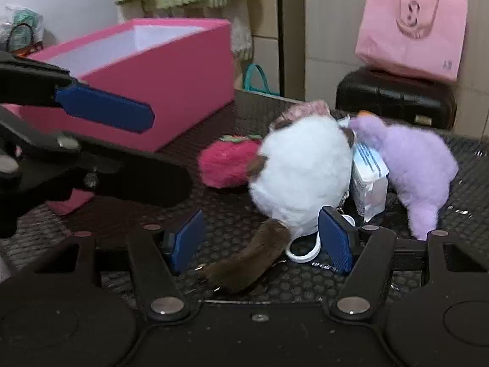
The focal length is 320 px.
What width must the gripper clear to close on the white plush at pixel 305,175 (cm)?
8.0 centimetres
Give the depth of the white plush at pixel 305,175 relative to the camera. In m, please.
0.197 metres
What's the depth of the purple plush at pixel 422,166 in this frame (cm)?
21.5 centimetres
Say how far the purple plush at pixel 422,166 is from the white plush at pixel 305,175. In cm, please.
9.5 centimetres
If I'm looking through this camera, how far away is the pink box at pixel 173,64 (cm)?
31.4 centimetres
